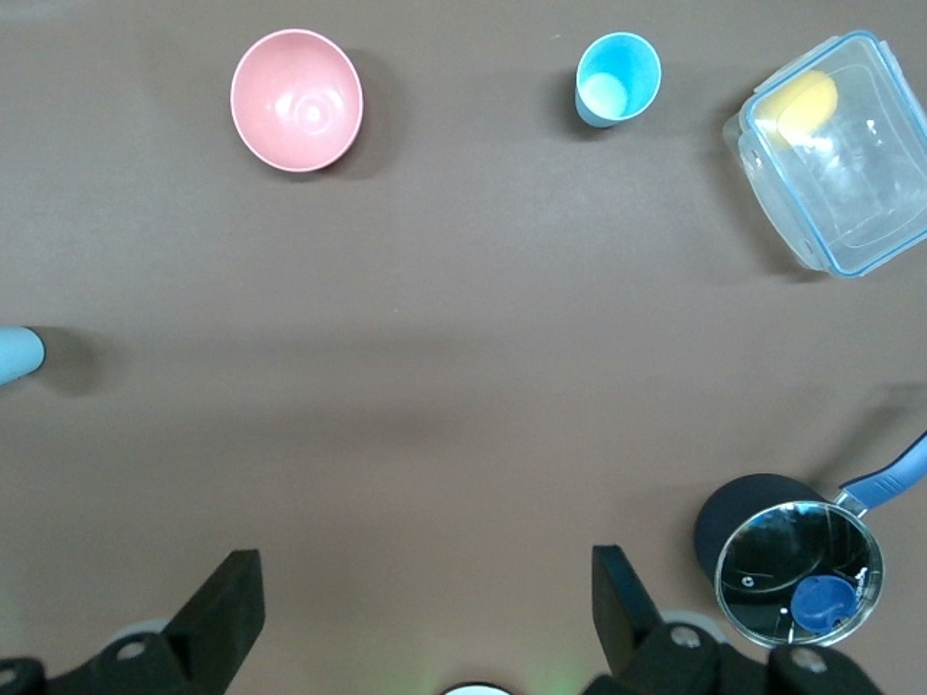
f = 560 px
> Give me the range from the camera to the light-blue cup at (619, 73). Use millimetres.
571 millimetres
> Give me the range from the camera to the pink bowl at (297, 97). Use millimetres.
596 millimetres
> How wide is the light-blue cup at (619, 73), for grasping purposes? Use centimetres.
8.4 centimetres
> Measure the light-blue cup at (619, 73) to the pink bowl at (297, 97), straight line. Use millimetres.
338 millimetres
